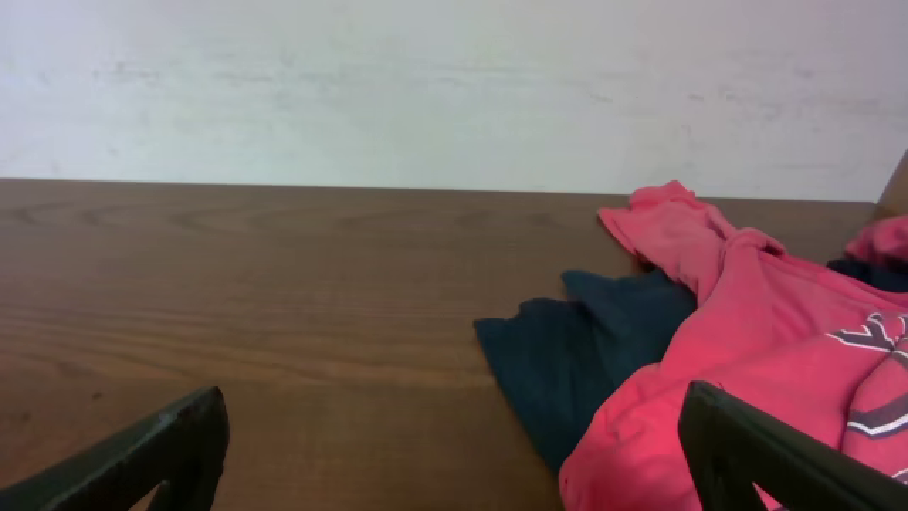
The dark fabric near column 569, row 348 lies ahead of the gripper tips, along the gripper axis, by 20.0cm.
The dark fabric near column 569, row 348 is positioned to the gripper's right.
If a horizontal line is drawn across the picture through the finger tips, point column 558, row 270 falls above it.
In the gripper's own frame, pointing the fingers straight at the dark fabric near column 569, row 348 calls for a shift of 8.4cm to the right and 12.7cm down.
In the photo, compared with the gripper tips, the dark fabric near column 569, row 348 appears higher.
